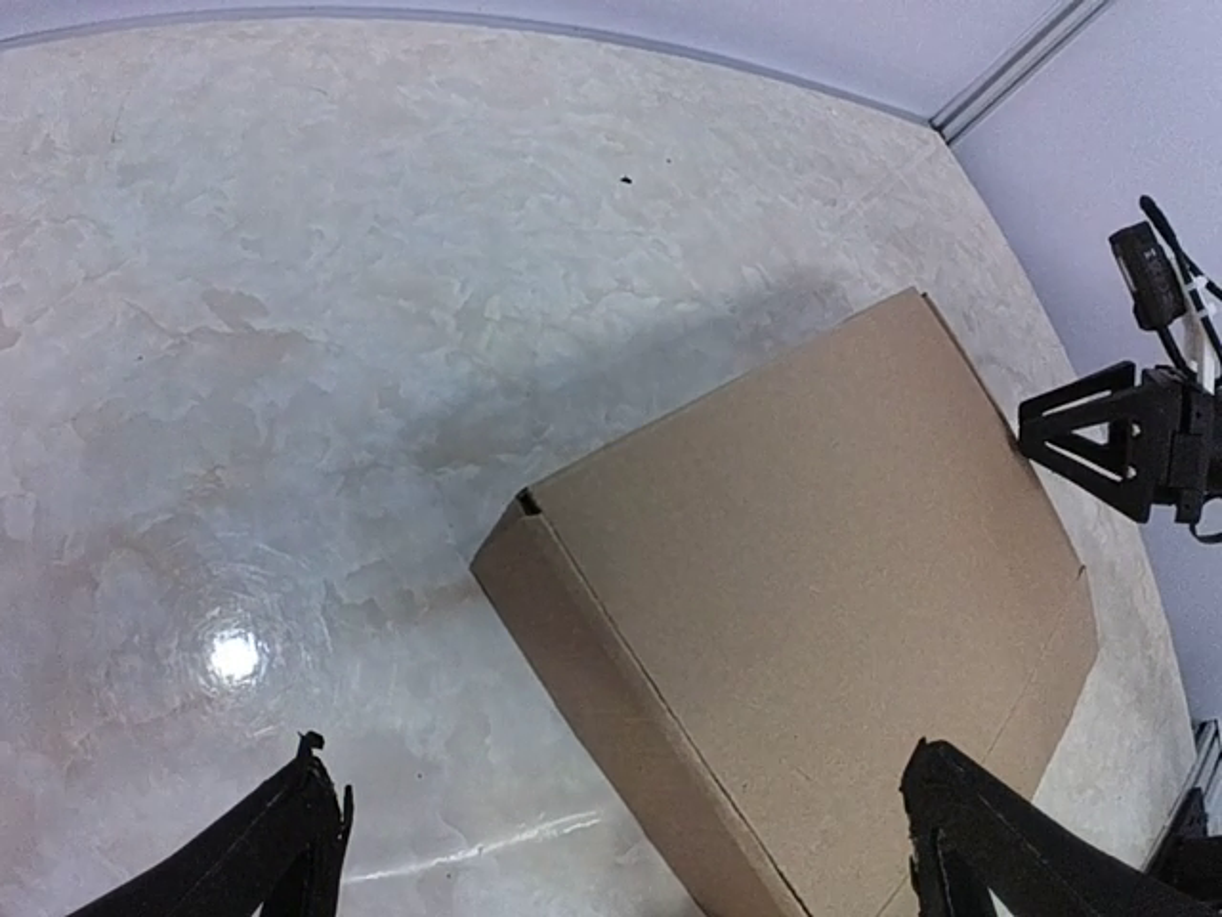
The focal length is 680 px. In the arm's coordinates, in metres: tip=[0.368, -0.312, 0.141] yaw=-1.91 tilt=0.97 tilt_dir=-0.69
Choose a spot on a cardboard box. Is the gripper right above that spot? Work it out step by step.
Cardboard box: pixel (816, 572)
Going straight down, the gripper lands at: (441, 768)
Error right in the picture ≈ 0.107 m
Error up in the picture ≈ 0.062 m
Picture right, in the arm's axes = (cos(yaw), sin(yaw)) = (cos(-1.91), sin(-1.91)) = (-0.333, -0.943)
Picture up, in the arm's axes = (-sin(yaw), cos(yaw)) = (0.943, -0.333)
Move = error right × picture right + error up × picture up = 0.107 × (-0.333, -0.943) + 0.062 × (0.943, -0.333) = (0.023, -0.122) m
Goal = tip + move = (0.368, -0.312) + (0.023, -0.122) = (0.391, -0.434) m
Distance to move = √(0.023² + (-0.122)²) = 0.124 m
Lined up (within 0.02 m)? 0.124 ≥ 0.02, so no
